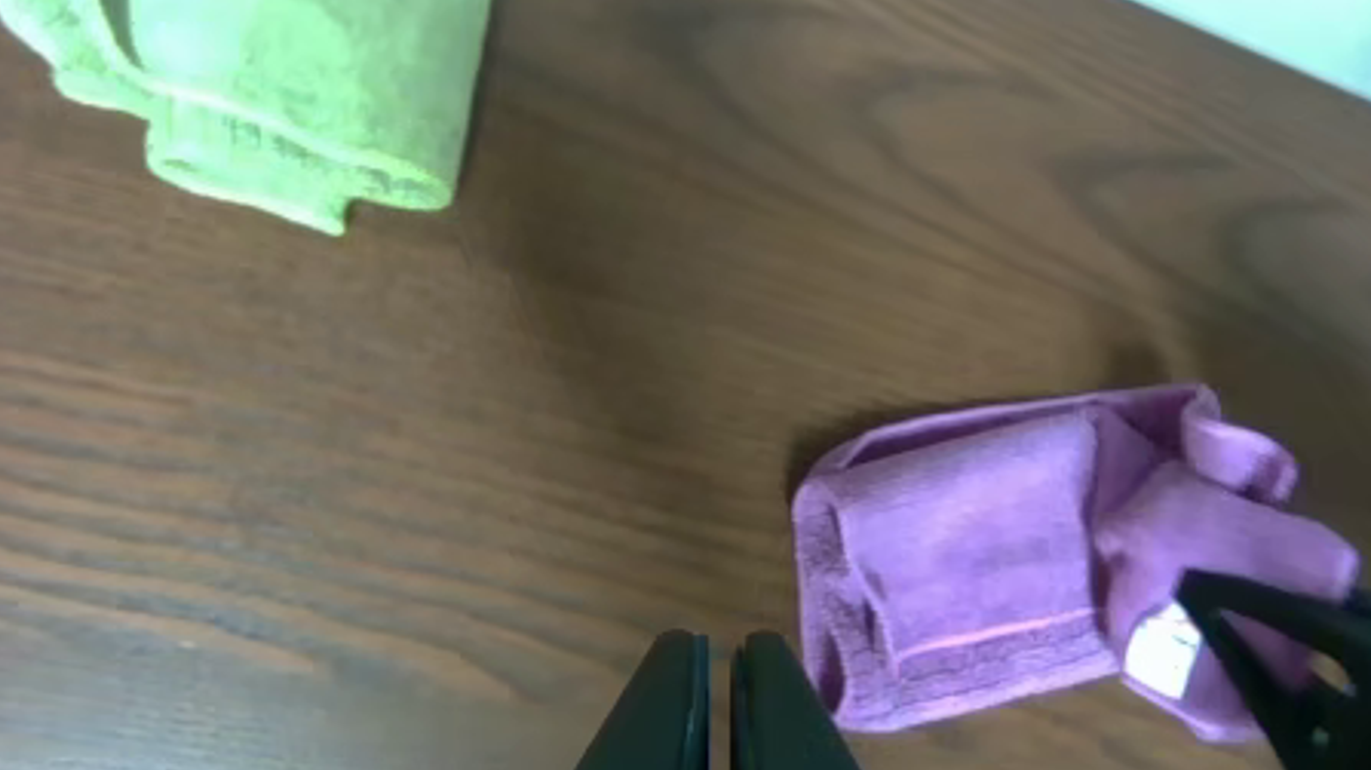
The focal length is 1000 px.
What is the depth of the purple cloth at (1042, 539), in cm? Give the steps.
True size ≈ 18.2 cm
Opposite edges: (803, 600), (1297, 476)
Apparent size = √((1297 − 803)² + (600 − 476)²) = 509 px
Depth = focal length × true size ÷ apparent size = 1000 × 18.2 ÷ 509 = 35.8 cm
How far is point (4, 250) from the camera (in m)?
0.305
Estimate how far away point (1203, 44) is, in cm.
50.0
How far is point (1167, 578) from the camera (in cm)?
36.1
